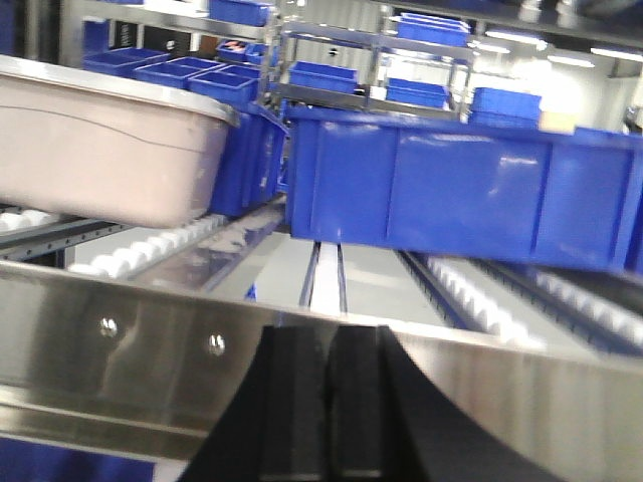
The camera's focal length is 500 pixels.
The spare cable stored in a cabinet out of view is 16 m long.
Input: Is the spot at pixel (513, 143) at a shallower depth than the spot at pixel (271, 401)?
Output: no
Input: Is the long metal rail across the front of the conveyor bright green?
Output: No, it is silver-grey.
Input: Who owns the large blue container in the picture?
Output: The photo does not show who owns it.
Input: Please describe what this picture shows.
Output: The picture shows a metal-framed roller conveyor seen from a low angle, with blue containers and a large beige container beyond it and a dark gripper at the bottom edge.
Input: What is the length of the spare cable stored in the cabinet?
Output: The spare cable is 16 m long.
Input: The spot at pixel (544, 163) or the spot at pixel (127, 438): which one is nearer the camera? Use a full sentence.
Output: Between the spot at pixel (544, 163) and the spot at pixel (127, 438), the one closer to the camera is the spot at pixel (127, 438).
Input: What's the camera depth reading for the spot at pixel (97, 122) (metres)? Roughly is fine. Use a full sentence.
Output: The range from the camera to the spot at pixel (97, 122) is 0.49 m.
Input: Estimate how far from the lens the blue crate near (462, 186) is. [metres] Roughly is fine. Use a full sentence.
Output: The blue crate near (462, 186) appears at a camera distance of 0.62 m.
